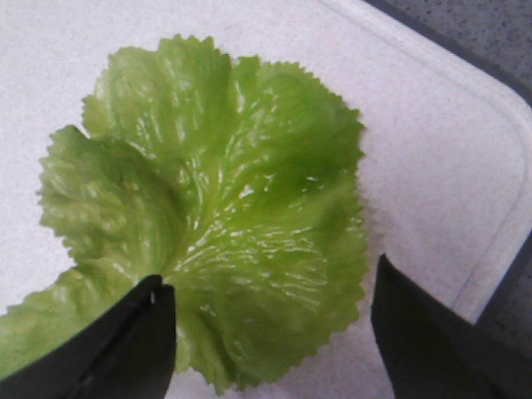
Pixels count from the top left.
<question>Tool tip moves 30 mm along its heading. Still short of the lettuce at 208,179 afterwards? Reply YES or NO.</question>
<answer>YES</answer>
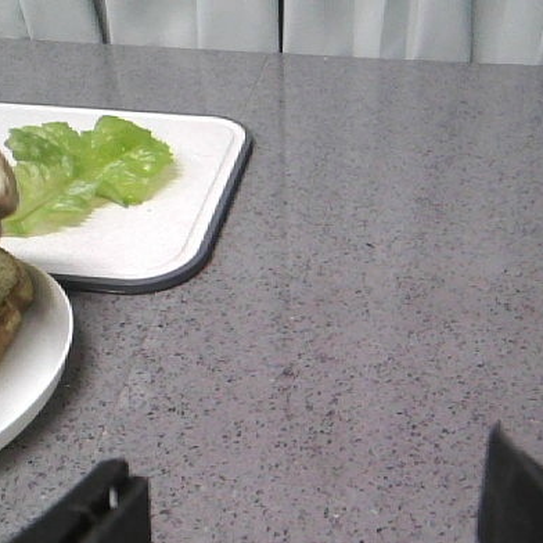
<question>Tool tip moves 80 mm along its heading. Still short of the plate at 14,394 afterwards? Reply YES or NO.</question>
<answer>YES</answer>
